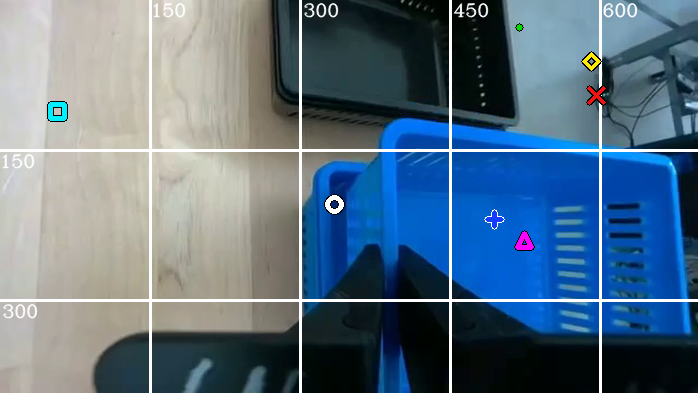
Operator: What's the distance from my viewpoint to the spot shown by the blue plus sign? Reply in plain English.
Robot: From the lens, the spot shown by the blue plus sign is about 180 millimetres away.
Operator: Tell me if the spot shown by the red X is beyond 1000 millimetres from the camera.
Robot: yes
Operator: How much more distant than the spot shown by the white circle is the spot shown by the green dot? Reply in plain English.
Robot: The spot shown by the green dot sits deeper in the scene than the spot shown by the white circle, by 1732 millimetres.
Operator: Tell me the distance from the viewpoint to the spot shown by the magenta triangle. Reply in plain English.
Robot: From where the picture was taken, the spot shown by the magenta triangle is about 186 millimetres away.
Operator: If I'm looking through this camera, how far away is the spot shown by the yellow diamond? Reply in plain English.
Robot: The range from the camera to the spot shown by the yellow diamond is 2199 millimetres.
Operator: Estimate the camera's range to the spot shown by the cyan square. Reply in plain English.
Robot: The camera is separated from the spot shown by the cyan square by 164 millimetres.
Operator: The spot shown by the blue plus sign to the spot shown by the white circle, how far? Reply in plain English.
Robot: Between the spot shown by the blue plus sign and the spot shown by the white circle, the distance is 85 millimetres.
